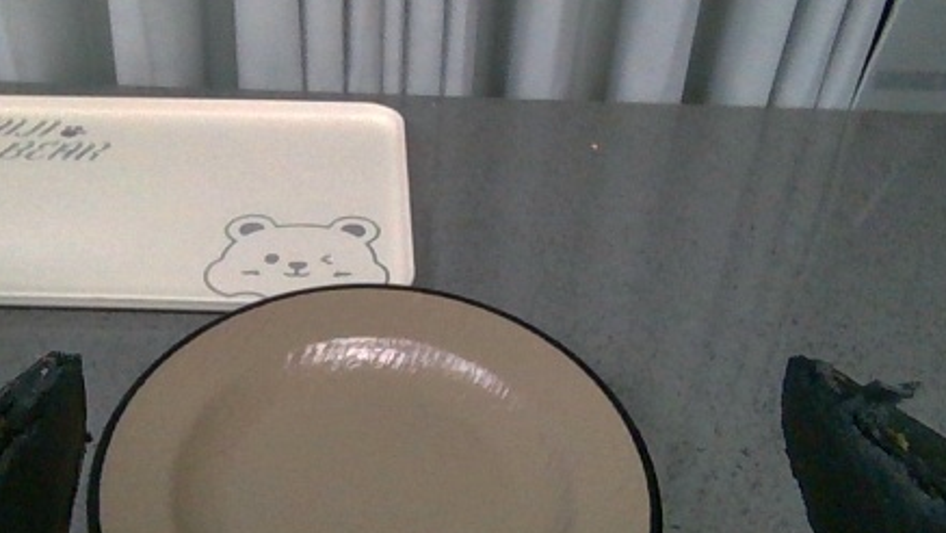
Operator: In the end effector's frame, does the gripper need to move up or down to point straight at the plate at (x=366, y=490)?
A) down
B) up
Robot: A
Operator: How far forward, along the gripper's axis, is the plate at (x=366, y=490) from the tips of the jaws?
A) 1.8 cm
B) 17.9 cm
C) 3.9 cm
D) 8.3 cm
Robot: B
